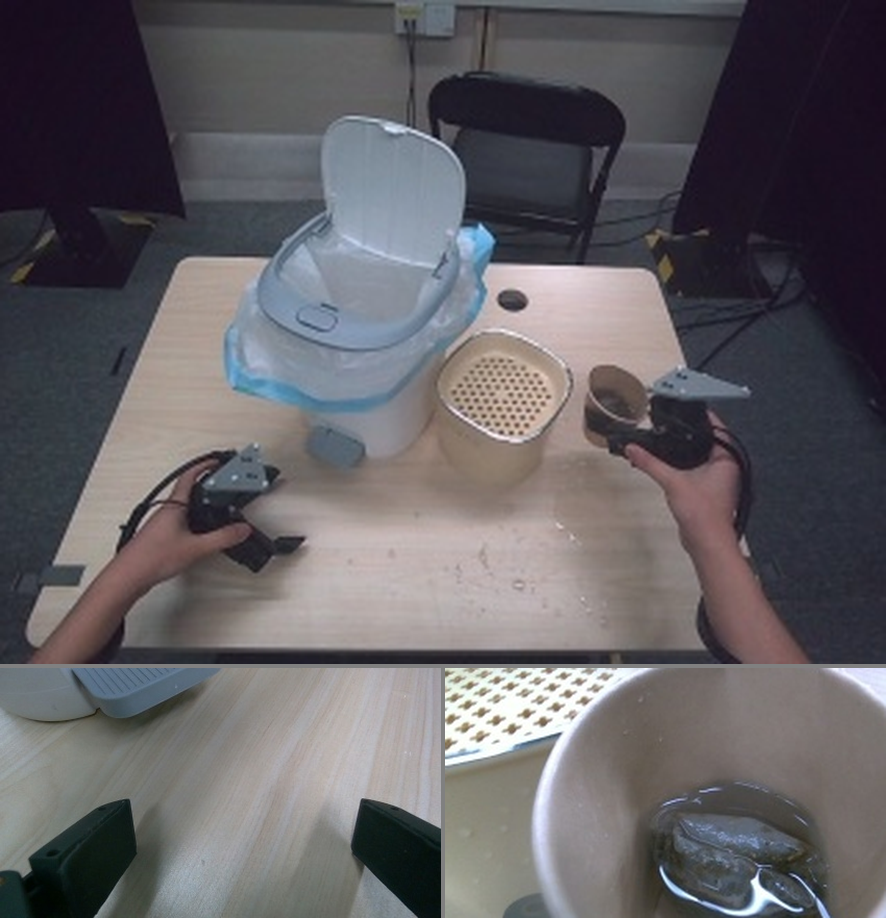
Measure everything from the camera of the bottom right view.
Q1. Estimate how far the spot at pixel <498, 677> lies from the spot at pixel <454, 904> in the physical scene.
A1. 5.2 inches.

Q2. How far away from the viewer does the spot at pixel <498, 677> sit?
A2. 7.5 inches.

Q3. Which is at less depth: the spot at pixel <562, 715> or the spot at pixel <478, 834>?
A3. The spot at pixel <478, 834>.

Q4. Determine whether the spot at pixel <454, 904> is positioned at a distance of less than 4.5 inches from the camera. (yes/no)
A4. No.

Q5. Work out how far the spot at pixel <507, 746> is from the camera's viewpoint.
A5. 4.1 inches.

